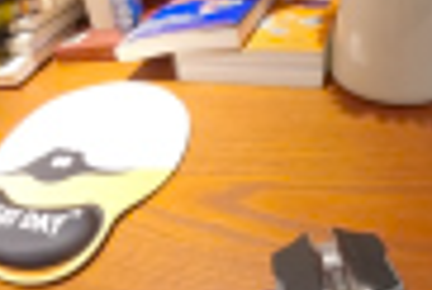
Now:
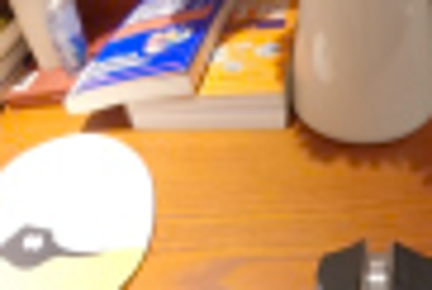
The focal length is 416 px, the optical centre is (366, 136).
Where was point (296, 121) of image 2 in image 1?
[332, 83]
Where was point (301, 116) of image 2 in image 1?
[337, 78]
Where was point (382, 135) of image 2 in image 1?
[410, 97]
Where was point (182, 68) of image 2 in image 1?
[232, 22]
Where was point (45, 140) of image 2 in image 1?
[89, 85]
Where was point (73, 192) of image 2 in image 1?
[111, 124]
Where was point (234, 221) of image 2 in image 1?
[263, 154]
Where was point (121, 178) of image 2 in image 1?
[160, 115]
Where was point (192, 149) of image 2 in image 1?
[231, 99]
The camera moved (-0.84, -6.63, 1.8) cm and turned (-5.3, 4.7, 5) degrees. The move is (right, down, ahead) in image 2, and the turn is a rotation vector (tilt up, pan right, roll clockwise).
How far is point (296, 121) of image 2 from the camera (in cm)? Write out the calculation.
In image 1: (332, 83)
Lens distortion: small
Corrected for the turn = (332, 83) rotated by (5.3, -4.7, -5) degrees = (290, 47)
Parallax in y = 47 − 121 = -74 px
Pixels from centre = 47 − 136 = -89 px
Depth = (focal length × move down − pixels from centre × move ahead) / parallax = (416 × (-6.63) − (-89) × 1.8) / (-74) = (-2758.08 − (-160.2)) / (-74) = -2597.88 / (-74) = 35.1 cm
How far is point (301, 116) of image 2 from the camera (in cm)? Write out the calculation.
In image 1: (337, 78)
Lens distortion: small
Corrected for the turn = (337, 78) rotated by (5.3, -4.7, -5) degrees = (295, 42)
Parallax in y = 42 − 116 = -74 px
Pixels from centre = 42 − 136 = -94 px
Depth = (focal length × move down − pixels from centre × move ahead) / parallax = (416 × (-6.63) − (-94) × 1.8) / (-74) = (-2758.08 − (-169.2)) / (-74) = -2588.88 / (-74) = 35.0 cm
